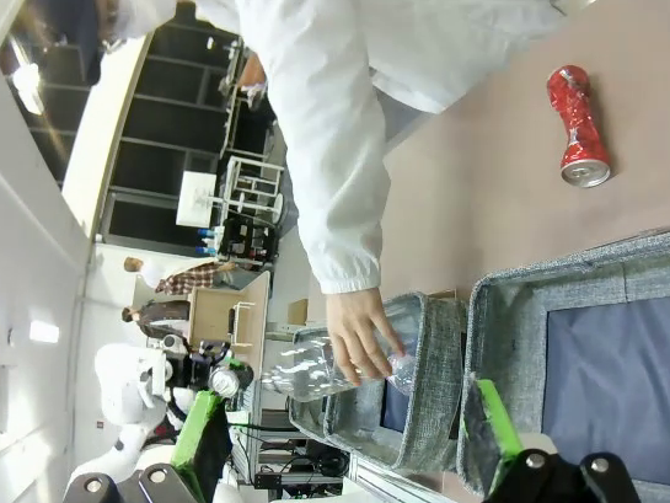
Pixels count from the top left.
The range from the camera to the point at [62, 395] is 413.5 cm.
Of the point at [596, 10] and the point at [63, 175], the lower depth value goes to the point at [596, 10].
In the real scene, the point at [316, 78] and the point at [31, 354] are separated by 397.3 cm, point to point.
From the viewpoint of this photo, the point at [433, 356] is 49.6 cm away.
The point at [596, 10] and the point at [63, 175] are 518.5 cm apart.
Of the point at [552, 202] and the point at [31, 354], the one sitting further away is the point at [31, 354].
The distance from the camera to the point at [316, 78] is 47.2 cm.
